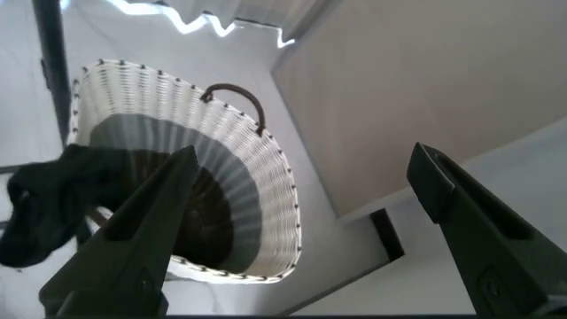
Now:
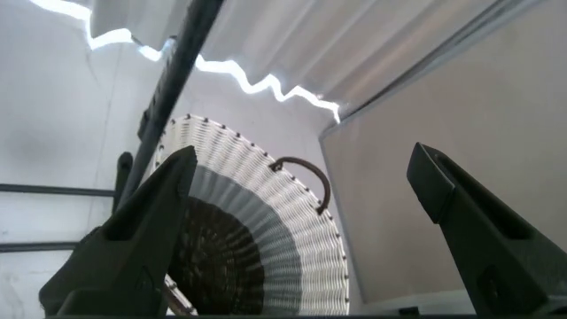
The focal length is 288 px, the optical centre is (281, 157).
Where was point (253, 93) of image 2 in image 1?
[190, 32]
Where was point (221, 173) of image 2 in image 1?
[161, 117]
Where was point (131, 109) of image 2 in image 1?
hidden
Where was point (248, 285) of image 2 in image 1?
[219, 222]
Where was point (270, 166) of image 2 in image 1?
[202, 98]
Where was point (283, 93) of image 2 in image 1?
[224, 27]
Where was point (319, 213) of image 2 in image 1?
[259, 135]
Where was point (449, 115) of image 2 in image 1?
[388, 19]
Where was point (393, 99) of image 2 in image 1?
[334, 13]
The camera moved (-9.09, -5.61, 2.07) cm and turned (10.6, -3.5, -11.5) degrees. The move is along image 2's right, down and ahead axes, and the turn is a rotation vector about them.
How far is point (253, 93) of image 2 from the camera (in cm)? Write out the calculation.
Same point in image 1: (190, 32)
Lens distortion: small
With the camera's turn undone = (190, 32) rotated by (-10.6, 3.5, 11.5) degrees = (233, 80)
Parallax in x = 233 - 253 = -20 px
Pixels from centre = 233 - 281 = -48 px
Depth = (focal length * move right - pixels from centre * move ahead) / parallax = (288 * (-9.09) - (-48) * 2.07) / (-20) = (-2617.92 - (-99.36)) / (-20) = -2518.56 / (-20) = 125.9 cm
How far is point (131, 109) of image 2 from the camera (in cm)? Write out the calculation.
Same point in image 1: hidden, so can't triangulate
Depth by eye ~ 92.5 cm
